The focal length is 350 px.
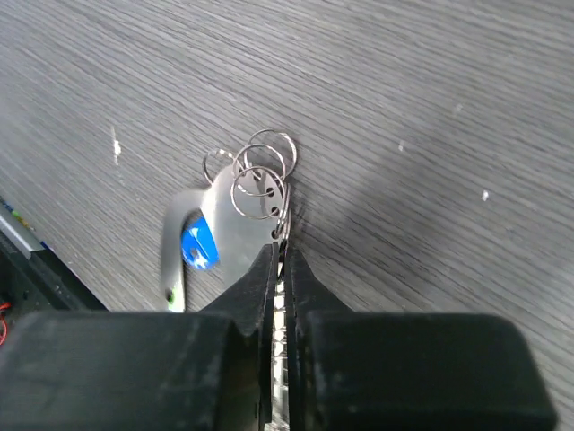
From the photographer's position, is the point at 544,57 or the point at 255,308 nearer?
the point at 255,308

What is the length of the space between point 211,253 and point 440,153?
11.6cm

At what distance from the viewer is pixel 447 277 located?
0.427 ft

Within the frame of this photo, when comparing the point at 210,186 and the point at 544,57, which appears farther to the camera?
the point at 210,186

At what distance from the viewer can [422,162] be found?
0.13 metres

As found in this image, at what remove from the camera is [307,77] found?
0.491ft

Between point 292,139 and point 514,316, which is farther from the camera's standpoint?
point 292,139

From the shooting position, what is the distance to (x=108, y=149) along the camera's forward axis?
0.703 feet

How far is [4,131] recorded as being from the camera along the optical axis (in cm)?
27.1

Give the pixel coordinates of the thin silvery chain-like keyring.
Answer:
(283, 222)

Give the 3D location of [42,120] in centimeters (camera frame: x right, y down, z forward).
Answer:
(-17.3, -6.7, 24.5)

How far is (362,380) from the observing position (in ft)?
0.11

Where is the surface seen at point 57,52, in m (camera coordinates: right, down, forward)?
(-0.153, -0.108, 0.231)

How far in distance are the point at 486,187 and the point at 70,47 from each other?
0.829 ft

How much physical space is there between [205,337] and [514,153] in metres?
0.12

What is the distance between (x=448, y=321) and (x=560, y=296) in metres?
0.11

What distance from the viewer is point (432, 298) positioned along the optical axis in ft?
0.44

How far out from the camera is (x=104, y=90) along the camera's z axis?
0.695 feet
